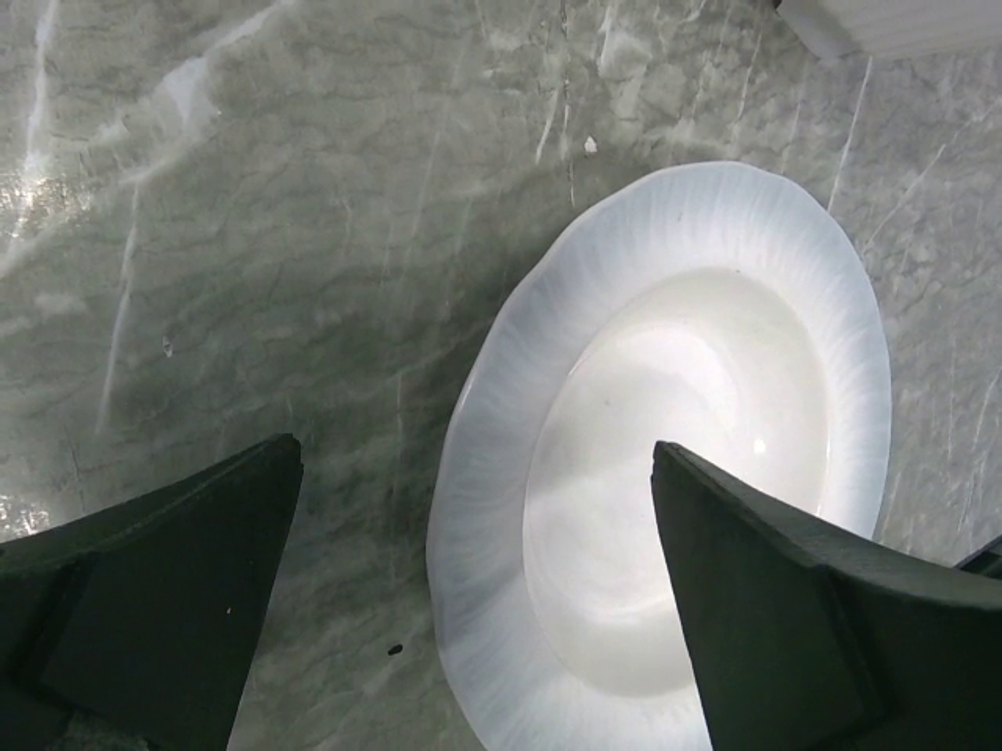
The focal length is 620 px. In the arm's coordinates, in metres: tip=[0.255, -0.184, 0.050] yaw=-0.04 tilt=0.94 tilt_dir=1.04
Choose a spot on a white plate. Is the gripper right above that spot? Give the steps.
White plate: at (700, 313)
Going straight down, the gripper lands at: (474, 452)
Error right in the image ≈ 0.102 m
Error up in the image ≈ 0.035 m
Image right, in the arm's axes = (cos(yaw), sin(yaw)) = (cos(-0.04), sin(-0.04)) = (0.999, -0.040)
Image up, in the arm's axes = (-sin(yaw), cos(yaw)) = (0.040, 0.999)
Move = error right × image right + error up × image up = 0.102 × (0.999, -0.040) + 0.035 × (0.040, 0.999) = (0.103, 0.031) m
New position = tip + move = (0.255, -0.184) + (0.103, 0.031) = (0.358, -0.153) m
Distance to move = √(0.103² + 0.031²) = 0.108 m
Lined up (within 0.02 m)? 0.108 ≥ 0.02, so no
